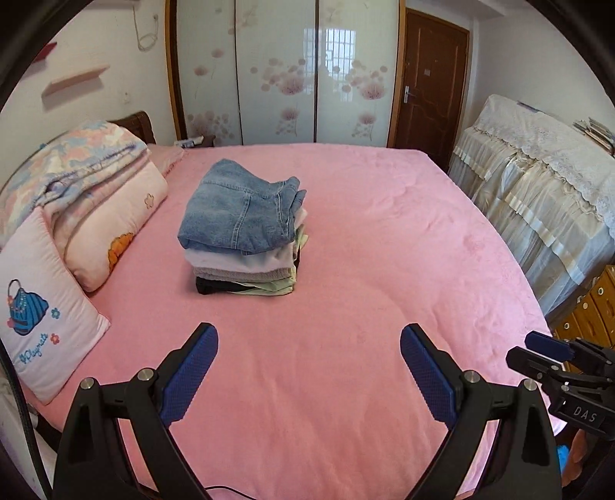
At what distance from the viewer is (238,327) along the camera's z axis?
1.709 ft

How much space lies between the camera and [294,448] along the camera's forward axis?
329 mm

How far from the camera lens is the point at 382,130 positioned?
1918mm

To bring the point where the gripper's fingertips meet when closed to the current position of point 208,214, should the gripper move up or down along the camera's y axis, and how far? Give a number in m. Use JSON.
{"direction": "up", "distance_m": 0.147}

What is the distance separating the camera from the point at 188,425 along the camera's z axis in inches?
13.60

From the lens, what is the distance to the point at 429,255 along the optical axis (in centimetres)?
68.6

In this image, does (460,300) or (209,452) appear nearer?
(209,452)

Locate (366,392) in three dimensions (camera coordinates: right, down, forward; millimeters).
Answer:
(118, 259, 406)

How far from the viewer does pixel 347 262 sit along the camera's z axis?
672 millimetres

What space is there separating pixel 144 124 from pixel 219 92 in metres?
0.82

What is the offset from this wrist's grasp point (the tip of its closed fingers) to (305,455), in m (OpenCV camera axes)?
(-0.001, 0.312, 0.187)

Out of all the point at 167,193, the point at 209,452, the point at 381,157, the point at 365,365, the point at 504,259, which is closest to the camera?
the point at 209,452

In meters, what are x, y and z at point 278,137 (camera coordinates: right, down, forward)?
(-0.271, -1.181, 2.049)

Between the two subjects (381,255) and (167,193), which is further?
(167,193)

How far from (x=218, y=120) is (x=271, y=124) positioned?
0.54 m

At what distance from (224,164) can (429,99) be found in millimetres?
2787

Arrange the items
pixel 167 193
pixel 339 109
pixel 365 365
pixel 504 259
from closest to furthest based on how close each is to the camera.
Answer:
pixel 365 365 < pixel 504 259 < pixel 167 193 < pixel 339 109

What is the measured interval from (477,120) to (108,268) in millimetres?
2558

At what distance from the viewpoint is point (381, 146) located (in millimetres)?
2034

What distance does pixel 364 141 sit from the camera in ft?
6.63

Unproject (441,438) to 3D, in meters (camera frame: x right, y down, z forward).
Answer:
(0.266, 0.350, 0.310)

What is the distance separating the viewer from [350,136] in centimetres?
199.5

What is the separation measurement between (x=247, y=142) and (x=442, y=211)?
194.6 centimetres

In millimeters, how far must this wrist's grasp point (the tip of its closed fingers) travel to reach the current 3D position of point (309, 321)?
410

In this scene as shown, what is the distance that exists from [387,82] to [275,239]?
203.3 cm

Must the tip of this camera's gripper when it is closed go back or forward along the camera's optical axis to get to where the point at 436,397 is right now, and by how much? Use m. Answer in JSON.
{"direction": "back", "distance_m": 0.061}
